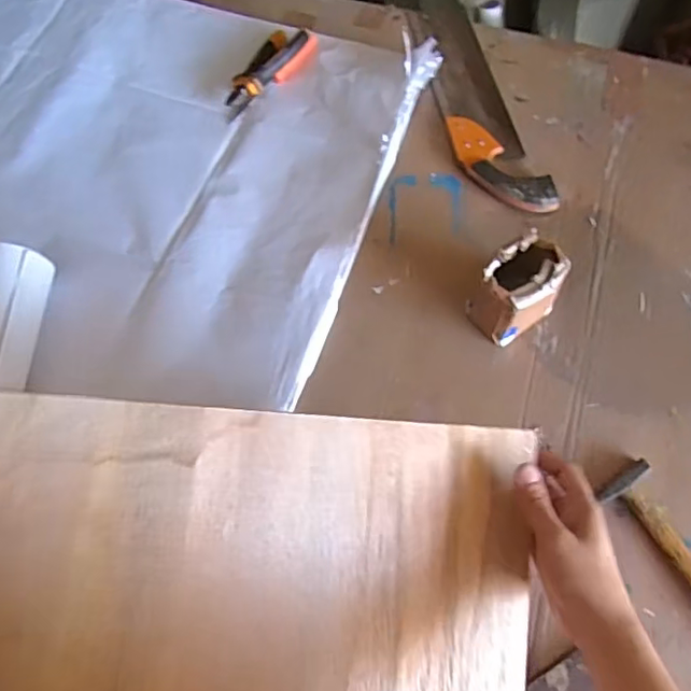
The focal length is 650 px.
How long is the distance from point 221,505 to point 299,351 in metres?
0.264

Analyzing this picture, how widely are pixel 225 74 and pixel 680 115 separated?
60.8cm

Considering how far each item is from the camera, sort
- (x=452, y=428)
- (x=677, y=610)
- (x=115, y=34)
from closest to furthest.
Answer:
1. (x=452, y=428)
2. (x=677, y=610)
3. (x=115, y=34)

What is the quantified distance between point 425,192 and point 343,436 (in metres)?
0.420

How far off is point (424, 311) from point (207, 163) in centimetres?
33.4

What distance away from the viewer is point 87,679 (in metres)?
0.428

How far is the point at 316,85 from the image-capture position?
85.3cm

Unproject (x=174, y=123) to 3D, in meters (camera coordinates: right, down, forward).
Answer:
(-0.221, -0.289, 0.849)

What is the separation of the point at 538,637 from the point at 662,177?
1.865 ft

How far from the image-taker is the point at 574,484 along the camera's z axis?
1.678 ft

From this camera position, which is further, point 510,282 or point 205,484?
point 510,282

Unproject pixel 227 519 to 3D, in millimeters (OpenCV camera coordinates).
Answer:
(-83, 123, 467)

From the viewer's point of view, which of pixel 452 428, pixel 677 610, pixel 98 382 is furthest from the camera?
pixel 98 382

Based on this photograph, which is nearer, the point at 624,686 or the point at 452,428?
the point at 624,686

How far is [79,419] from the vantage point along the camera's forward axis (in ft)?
1.469

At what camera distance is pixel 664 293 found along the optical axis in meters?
0.735

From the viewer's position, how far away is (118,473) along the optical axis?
0.452 metres

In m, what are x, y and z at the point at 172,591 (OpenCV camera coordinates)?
(-0.117, 0.167, 0.451)

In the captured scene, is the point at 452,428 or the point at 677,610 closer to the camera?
the point at 452,428

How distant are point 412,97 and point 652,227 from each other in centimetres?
34.3

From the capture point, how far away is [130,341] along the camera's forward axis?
71.5cm

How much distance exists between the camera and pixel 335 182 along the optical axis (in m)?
0.784

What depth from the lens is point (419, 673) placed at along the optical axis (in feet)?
1.619
